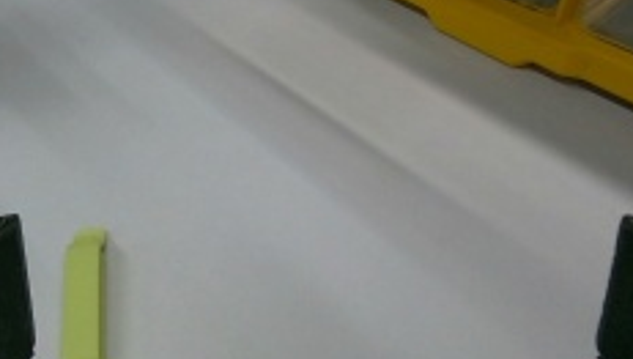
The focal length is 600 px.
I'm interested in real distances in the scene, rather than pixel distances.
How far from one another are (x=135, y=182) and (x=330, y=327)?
0.354 feet

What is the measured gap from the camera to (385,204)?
0.25 metres

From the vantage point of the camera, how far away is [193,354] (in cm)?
19.8

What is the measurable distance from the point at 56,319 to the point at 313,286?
9.4 cm

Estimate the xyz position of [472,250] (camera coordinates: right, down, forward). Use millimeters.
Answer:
(58, 27, 229)

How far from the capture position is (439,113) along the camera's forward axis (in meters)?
0.28

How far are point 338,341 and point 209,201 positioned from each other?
82 millimetres

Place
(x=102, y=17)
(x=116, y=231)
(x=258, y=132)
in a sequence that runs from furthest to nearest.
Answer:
(x=102, y=17), (x=258, y=132), (x=116, y=231)

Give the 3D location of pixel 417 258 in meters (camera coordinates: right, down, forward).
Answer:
(0.037, 0.030, 0.227)

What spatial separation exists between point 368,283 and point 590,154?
118 millimetres

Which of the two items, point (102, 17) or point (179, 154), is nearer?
point (179, 154)

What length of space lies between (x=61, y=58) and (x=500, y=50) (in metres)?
0.23

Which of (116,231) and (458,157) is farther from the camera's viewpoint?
(458,157)

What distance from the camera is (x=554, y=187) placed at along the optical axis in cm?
25.2

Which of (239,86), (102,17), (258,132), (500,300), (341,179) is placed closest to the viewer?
(500,300)

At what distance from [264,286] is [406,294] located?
0.05 m

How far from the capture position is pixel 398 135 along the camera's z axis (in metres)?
0.27

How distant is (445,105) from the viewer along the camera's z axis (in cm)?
28.8

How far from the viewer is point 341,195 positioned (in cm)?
24.9

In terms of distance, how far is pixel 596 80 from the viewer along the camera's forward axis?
0.28m

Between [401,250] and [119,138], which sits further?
[119,138]

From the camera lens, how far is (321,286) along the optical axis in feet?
0.71

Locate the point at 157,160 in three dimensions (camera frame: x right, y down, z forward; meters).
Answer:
(-0.072, -0.009, 0.263)
